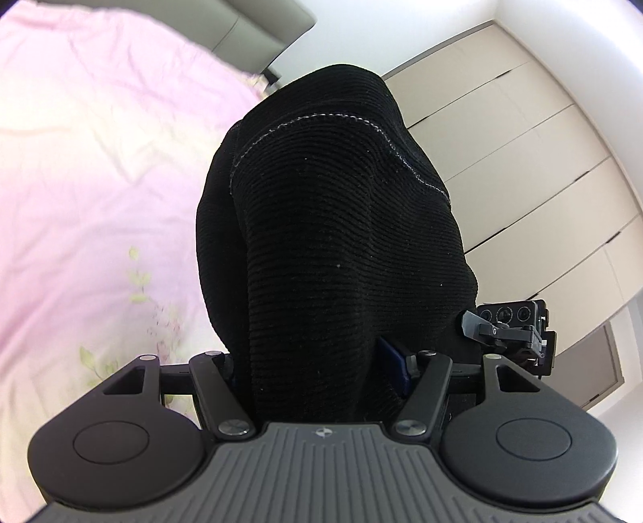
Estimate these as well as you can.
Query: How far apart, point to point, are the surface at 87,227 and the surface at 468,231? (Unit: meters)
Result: 1.746 m
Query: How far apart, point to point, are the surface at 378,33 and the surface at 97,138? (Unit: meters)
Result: 1.629 m
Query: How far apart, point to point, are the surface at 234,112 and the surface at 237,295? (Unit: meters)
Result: 0.826 m
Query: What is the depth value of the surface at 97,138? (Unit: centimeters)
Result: 37.6 cm
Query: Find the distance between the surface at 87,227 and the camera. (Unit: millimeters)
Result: 318 mm
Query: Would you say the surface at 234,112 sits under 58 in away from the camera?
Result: Yes
